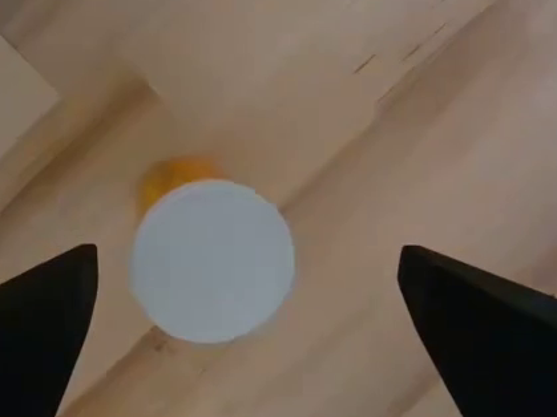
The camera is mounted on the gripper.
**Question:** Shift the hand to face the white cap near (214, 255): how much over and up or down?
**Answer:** Left: 1.0 cm, then up: 0.1 cm

